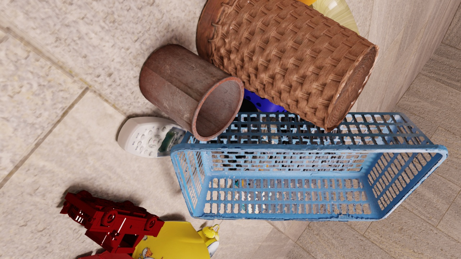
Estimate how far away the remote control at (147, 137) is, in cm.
48.0
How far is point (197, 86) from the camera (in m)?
0.389
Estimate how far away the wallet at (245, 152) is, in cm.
77.6
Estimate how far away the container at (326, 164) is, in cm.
54.4
